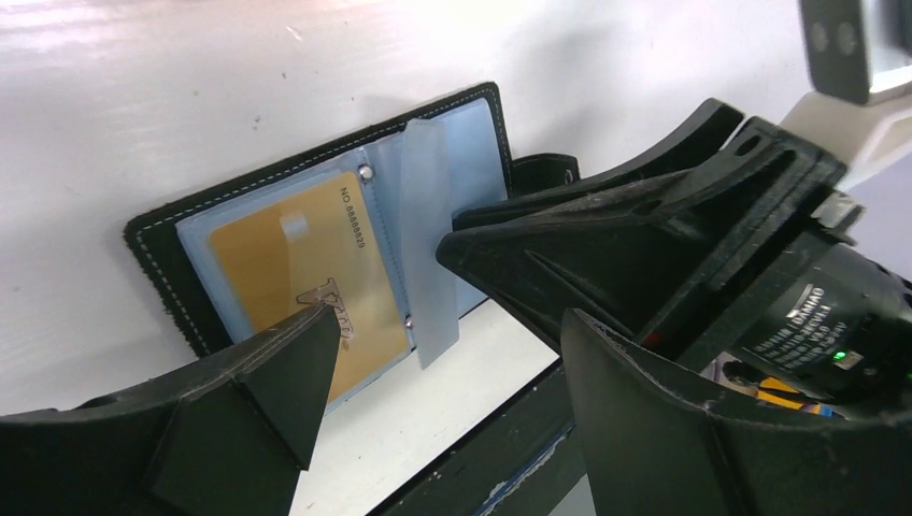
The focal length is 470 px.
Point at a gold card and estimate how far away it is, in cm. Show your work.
Location: (296, 253)
Edge pixels: (252, 324), (383, 266)
Span in the image = √((383 − 252)² + (324 − 266)²) = 143 px
Real span ≈ 5.4 cm
Distance from the camera = focal length × real span ÷ span in the image = 470 × 5.4 ÷ 143 = 17.7 cm
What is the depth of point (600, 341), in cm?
10.7
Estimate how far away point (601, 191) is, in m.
0.193
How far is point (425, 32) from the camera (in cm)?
18.6
